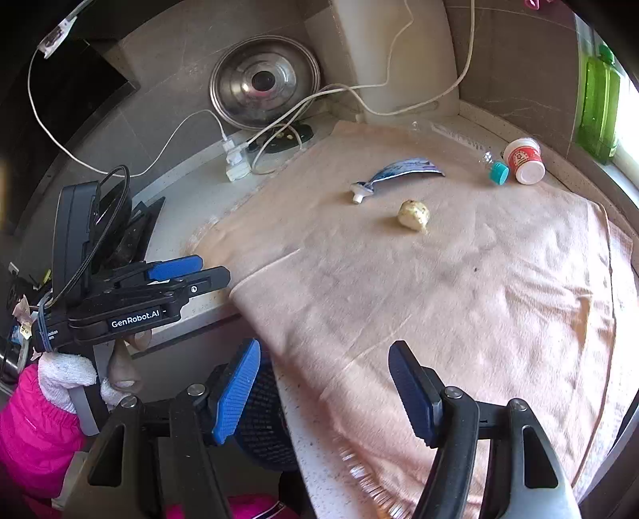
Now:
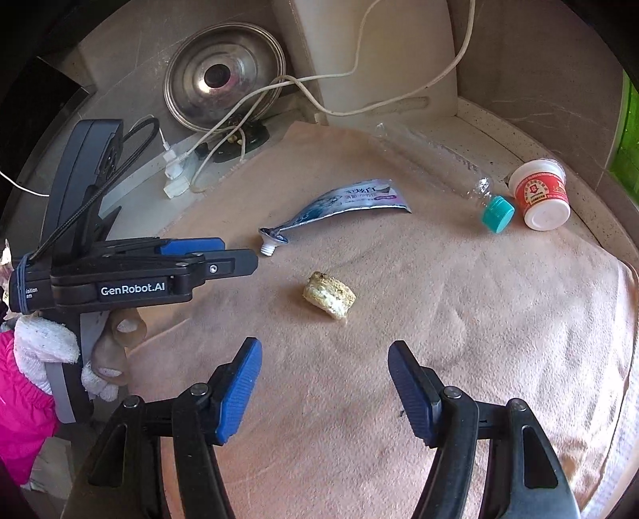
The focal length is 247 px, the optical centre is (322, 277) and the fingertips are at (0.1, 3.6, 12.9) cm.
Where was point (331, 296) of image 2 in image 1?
[419, 211]
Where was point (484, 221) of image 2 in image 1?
[491, 178]
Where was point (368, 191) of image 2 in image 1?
[417, 164]
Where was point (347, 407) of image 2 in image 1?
[443, 273]
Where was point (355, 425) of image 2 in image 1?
[452, 280]
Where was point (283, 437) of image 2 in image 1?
[409, 298]
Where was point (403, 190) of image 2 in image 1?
[437, 163]
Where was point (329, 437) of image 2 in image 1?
[439, 289]
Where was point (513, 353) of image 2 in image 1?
[525, 241]
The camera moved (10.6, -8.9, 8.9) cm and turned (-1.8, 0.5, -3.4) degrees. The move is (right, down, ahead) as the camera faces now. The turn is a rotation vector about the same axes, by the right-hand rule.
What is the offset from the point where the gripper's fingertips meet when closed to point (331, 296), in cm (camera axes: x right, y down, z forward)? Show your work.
Match in image 1: (419, 211)
Lens distortion: too large to triangulate
Depth ≈ 16.8 cm
Right of the camera = (x - centre x) · depth / focal length = (331 - 322) · 16.8 / 247 = 0.6 cm
Down from the camera = (y - centre y) · depth / focal length = (296 - 277) · 16.8 / 247 = 1.3 cm
From the fingertips = (right, down, depth) - fingertips = (0.6, 1.3, 16.8) - (0.1, 3.6, 12.9) = (0.5, -2.3, 3.9) cm
If I closed now, would that point be between the fingertips? no
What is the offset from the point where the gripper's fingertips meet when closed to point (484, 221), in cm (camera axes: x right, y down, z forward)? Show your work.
Match in image 1: (491, 178)
Lens distortion: too large to triangulate
Depth ≈ 18.9 cm
Right of the camera ≈ 15.1 cm
Down from the camera ≈ -5.2 cm
From the fingertips = (right, down, depth) - fingertips = (15.1, -5.2, 18.9) - (0.1, 3.6, 12.9) = (15.0, -8.8, 6.0) cm
If I closed now, would that point be between the fingertips? no
